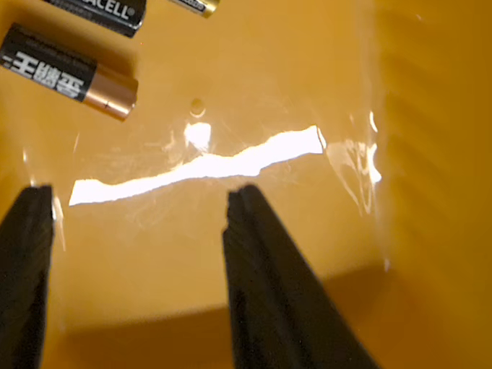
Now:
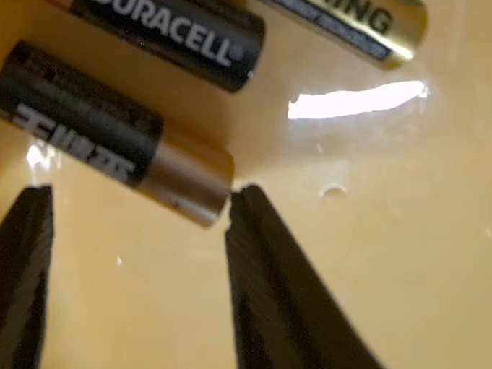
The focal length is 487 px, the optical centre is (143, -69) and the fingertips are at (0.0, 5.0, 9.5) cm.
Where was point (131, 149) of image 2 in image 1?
[81, 74]
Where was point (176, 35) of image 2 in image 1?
[100, 5]
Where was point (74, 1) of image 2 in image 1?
out of view
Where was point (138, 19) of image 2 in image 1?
out of view
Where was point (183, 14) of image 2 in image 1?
out of view
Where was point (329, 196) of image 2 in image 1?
[185, 94]
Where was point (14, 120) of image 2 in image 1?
[14, 63]
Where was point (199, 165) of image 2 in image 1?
[116, 83]
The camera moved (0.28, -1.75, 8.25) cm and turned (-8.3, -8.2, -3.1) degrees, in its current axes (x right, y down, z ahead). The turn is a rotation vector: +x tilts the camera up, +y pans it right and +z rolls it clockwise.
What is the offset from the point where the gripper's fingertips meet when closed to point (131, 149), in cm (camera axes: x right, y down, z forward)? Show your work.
Match in image 1: (81, 74)
Lens distortion: small
With the camera's turn undone = (81, 74) rotated by (8.3, 8.2, 3.1) degrees = (146, -3)
Parallax in y = -3 - 149 = -152 px
Pixels from centre = -3 - (-69) = 66 px
Depth = (focal length · move down - pixels from centre · move ahead) / parallax = (487 · (-1.75) - 66 · 8.25) / (-152) = (-852.25 - 544.5) / (-152) = -1396.75 / (-152) = 9.2 cm
Right of the camera ≈ -0.2 cm
Down from the camera ≈ 3.9 cm
Offset = (right, down, depth) - fingertips = (-0.2, 3.9, 9.2) - (0.0, 5.0, 9.5) = (-0.2, -1.1, -0.3) cm
Between the fingers? maybe
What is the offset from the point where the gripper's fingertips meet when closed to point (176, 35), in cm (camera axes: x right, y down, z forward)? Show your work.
Match in image 1: (100, 5)
Lens distortion: small
With the camera's turn undone = (100, 5) rotated by (8.3, 8.2, 3.1) degrees = (168, -67)
Parallax in y = -67 - 35 = -102 px
Pixels from centre = -67 - (-69) = 2 px
Depth = (focal length · move down - pixels from centre · move ahead) / parallax = (487 · (-1.75) - 2 · 8.25) / (-102) = (-852.25 - 16.5) / (-102) = -868.75 / (-102) = 8.5 cm
Right of the camera = (x - centre x) · depth / focal length = (176 - 143) · 8.5 / 487 = 0.6 cm
Down from the camera = (y - centre y) · depth / focal length = (35 - (-69)) · 8.5 / 487 = 1.8 cm
Offset = (right, down, depth) - fingertips = (0.6, 1.8, 8.5) - (0.0, 5.0, 9.5) = (0.6, -3.2, -1.0) cm
Between the fingers? no
